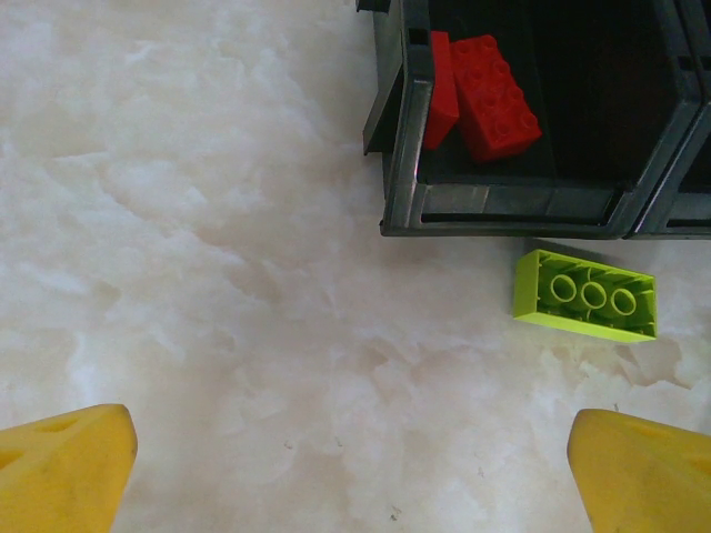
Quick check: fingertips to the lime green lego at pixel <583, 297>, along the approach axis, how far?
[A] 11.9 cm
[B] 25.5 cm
A
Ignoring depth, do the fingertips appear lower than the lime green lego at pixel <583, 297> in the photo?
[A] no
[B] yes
B
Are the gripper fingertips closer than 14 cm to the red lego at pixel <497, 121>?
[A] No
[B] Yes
A
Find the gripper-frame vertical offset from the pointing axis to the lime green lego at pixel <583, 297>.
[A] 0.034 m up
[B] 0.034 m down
B
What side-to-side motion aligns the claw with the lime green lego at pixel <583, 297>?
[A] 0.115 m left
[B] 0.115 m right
B
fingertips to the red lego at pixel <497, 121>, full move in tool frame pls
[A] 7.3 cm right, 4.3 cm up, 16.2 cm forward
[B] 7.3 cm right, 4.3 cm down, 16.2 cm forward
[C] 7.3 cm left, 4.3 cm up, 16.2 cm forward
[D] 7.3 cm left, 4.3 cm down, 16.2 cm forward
A
